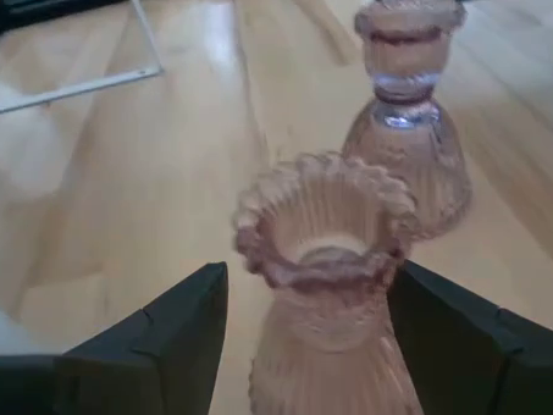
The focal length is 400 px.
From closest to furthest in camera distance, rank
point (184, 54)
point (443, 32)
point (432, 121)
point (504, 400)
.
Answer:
1. point (504, 400)
2. point (443, 32)
3. point (432, 121)
4. point (184, 54)

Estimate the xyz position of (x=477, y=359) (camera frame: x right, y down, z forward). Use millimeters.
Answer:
(35, 26, 68)

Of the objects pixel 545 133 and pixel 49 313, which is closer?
pixel 49 313

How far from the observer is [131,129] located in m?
0.300

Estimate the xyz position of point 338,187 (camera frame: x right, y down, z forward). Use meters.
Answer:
(0.015, -0.005, 0.095)

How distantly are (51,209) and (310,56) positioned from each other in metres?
0.230

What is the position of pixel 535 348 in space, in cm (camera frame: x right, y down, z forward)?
(4.0, 2.2, 6.1)

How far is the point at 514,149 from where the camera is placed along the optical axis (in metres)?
0.212

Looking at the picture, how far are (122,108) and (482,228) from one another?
0.282m

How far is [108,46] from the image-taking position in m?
0.437

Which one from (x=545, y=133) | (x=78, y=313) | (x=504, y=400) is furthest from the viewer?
(x=545, y=133)

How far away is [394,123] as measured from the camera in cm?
16.3

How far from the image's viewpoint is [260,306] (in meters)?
0.171

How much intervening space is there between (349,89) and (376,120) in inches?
5.00

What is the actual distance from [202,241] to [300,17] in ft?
0.954

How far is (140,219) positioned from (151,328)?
171mm

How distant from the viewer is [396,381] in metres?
0.137

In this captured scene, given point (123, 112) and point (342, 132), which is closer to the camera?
point (342, 132)

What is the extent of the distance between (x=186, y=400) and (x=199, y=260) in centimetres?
12.9

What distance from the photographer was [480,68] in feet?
0.897

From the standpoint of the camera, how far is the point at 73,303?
0.624ft

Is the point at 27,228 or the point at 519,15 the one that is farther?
the point at 519,15

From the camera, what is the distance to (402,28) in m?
0.131
